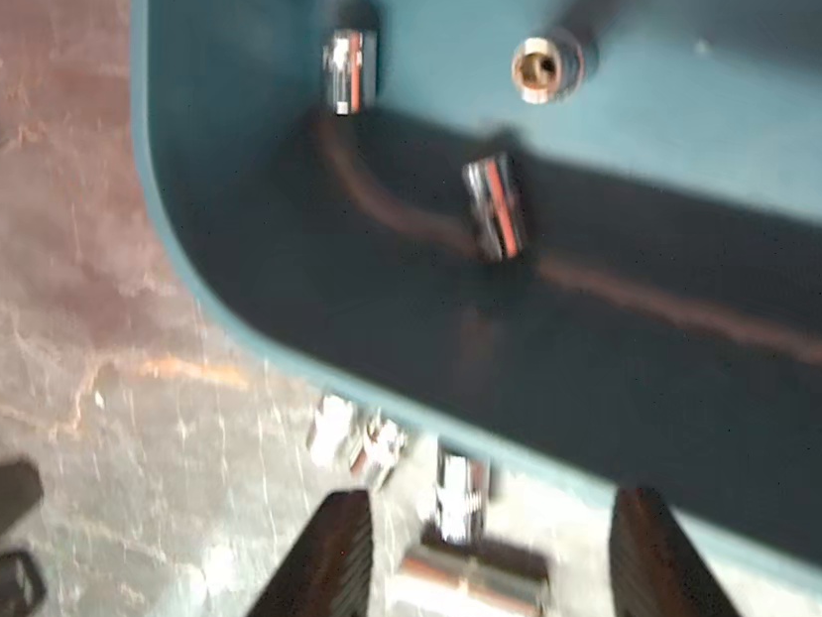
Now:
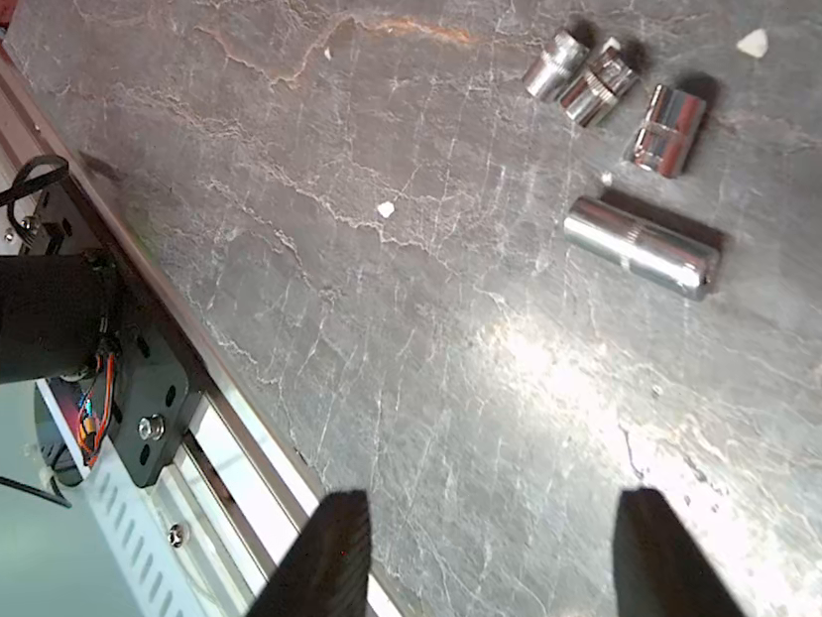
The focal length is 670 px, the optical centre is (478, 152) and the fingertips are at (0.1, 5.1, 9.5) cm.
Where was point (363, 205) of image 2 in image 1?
[200, 553]
